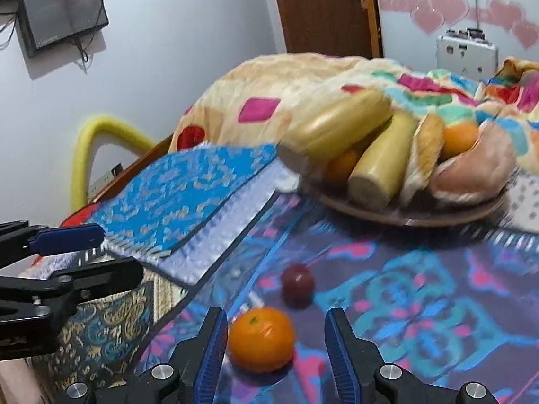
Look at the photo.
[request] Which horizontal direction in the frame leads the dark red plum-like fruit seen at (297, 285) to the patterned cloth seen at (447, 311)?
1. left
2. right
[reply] 2.
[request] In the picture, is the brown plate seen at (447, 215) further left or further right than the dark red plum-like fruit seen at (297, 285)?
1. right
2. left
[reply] 1.
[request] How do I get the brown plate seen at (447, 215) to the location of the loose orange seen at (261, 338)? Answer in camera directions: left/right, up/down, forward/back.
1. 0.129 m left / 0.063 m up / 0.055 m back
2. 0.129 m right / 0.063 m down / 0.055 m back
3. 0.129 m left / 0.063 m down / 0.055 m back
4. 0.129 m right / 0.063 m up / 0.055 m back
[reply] 3.
